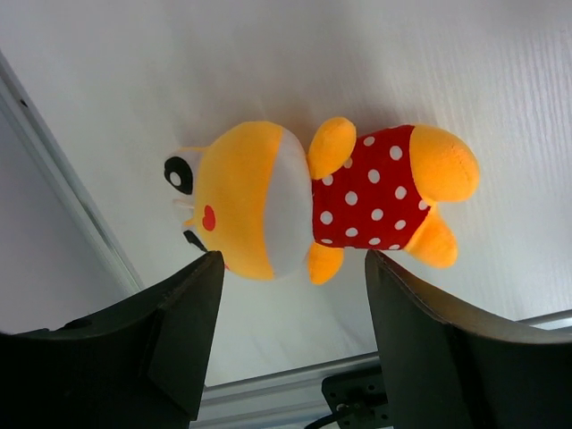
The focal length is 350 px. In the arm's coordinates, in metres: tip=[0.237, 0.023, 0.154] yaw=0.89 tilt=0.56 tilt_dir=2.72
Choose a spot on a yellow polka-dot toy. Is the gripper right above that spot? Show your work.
Yellow polka-dot toy: pixel (349, 192)
Spot straight below the gripper: (311, 211)
Offset right in the picture: about 0.022 m
Offset up in the picture: about 0.010 m
Picture right, in the arm's axes = (cos(yaw), sin(yaw)) = (cos(0.89), sin(0.89)) = (0.629, 0.777)
Picture up, in the arm's axes = (-sin(yaw), cos(yaw)) = (-0.777, 0.629)
Move = offset right * picture right + offset up * picture up = 0.022 * (0.629, 0.777) + 0.010 * (-0.777, 0.629) = (0.006, 0.023) m
Target = tip + move = (0.237, 0.023) + (0.006, 0.023) = (0.243, 0.046) m
Length of the move = sqrt(0.006^2 + 0.023^2) = 0.024 m
Lined up (within 0.02 m)? 0.024 >= 0.02, so no
